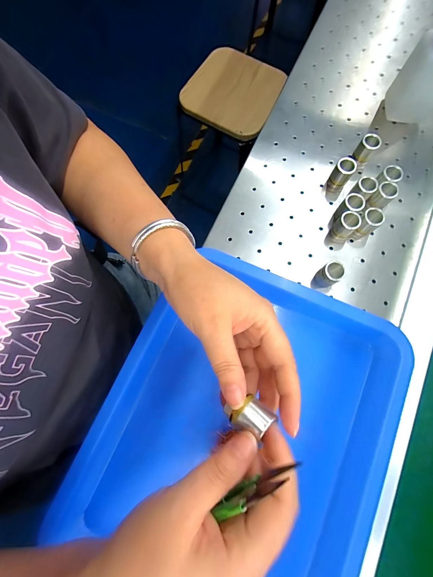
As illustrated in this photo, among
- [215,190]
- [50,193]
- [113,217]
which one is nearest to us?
[50,193]

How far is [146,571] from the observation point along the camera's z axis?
0.118m

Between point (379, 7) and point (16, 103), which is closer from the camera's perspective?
point (16, 103)

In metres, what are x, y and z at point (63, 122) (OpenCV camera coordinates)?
(-0.141, -0.153, 0.230)

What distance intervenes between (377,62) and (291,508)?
55.0 centimetres

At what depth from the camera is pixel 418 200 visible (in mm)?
317

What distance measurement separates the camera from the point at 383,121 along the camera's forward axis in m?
0.348

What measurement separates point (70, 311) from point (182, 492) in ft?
0.505

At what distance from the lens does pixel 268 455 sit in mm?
146

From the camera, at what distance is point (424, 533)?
0.256 m

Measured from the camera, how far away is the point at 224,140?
1101 millimetres

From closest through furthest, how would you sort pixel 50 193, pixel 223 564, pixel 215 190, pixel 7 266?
pixel 223 564, pixel 7 266, pixel 50 193, pixel 215 190

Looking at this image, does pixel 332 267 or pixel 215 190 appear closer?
pixel 332 267

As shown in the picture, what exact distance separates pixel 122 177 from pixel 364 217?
10.50 inches

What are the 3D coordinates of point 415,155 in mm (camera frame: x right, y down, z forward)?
(265, -178, 333)

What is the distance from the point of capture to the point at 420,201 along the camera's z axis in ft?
1.037

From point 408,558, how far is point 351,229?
0.341 m

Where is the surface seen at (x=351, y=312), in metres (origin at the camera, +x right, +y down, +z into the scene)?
(0.140, 0.025, 0.260)

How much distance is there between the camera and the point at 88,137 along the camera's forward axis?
253mm

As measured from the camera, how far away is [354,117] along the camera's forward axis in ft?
1.151

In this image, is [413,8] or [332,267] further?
[413,8]

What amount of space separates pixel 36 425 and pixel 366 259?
14.56 inches

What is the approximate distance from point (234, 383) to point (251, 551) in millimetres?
77
